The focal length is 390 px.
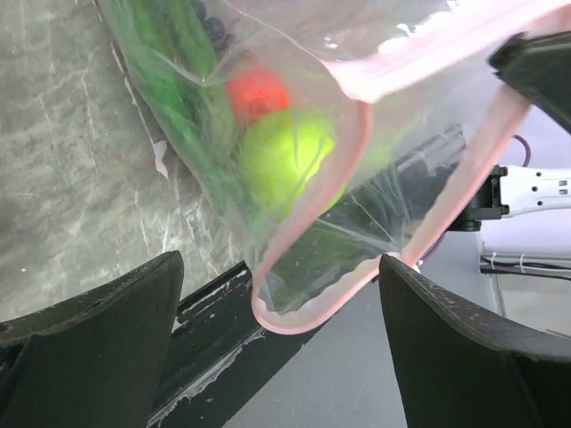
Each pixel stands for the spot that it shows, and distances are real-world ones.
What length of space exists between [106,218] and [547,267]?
774mm

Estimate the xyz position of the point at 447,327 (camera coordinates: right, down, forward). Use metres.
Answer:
(0.034, 0.024, 0.080)

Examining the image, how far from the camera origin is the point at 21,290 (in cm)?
26.3

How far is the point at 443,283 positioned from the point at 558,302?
13.94 inches

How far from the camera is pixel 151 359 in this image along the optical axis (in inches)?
4.62

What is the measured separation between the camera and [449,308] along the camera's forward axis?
0.295 ft

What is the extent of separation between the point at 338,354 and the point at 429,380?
16.16 inches

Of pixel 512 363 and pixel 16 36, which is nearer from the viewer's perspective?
pixel 512 363

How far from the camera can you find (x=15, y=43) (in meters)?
0.267

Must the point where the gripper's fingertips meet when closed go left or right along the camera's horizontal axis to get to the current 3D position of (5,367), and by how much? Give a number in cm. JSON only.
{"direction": "left", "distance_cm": 4.1}

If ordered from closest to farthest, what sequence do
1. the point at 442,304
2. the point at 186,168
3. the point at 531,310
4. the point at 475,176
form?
1. the point at 442,304
2. the point at 475,176
3. the point at 186,168
4. the point at 531,310

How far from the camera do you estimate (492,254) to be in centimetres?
79.6

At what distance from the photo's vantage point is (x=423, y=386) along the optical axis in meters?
0.094

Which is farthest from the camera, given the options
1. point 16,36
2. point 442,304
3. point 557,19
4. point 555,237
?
point 555,237

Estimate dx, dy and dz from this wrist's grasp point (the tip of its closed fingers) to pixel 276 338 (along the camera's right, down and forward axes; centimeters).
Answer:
(-0.8, 11.3, 25.7)

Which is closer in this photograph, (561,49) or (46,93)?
(561,49)

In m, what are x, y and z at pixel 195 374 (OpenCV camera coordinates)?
(-0.080, 0.144, 0.344)

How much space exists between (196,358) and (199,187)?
0.507 ft

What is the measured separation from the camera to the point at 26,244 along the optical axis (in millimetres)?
265

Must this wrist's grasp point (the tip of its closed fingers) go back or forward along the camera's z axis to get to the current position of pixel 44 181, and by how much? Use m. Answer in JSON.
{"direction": "forward", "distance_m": 0.125}

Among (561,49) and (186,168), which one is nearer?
(561,49)

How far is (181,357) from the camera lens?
13.26 inches

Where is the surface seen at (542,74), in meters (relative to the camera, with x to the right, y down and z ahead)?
(0.090, -0.049, 0.131)

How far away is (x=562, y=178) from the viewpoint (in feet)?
1.446

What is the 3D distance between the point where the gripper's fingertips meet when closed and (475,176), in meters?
0.102

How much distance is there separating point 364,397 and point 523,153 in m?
0.542

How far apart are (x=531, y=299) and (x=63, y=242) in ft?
3.166
